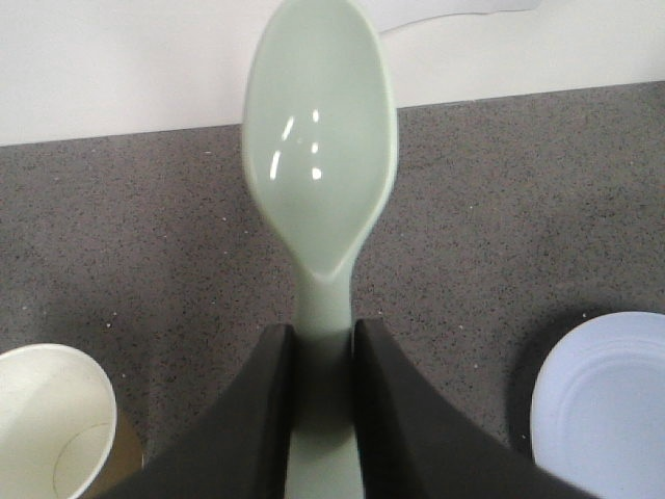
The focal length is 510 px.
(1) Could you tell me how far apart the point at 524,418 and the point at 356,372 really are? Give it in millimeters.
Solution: 340 mm
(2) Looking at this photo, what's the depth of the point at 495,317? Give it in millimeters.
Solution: 437 mm
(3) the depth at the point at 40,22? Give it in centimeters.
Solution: 40.3 cm
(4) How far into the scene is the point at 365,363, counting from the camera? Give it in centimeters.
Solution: 9.9 cm
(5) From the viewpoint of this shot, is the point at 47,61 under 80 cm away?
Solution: yes
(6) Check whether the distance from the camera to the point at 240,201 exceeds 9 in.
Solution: yes
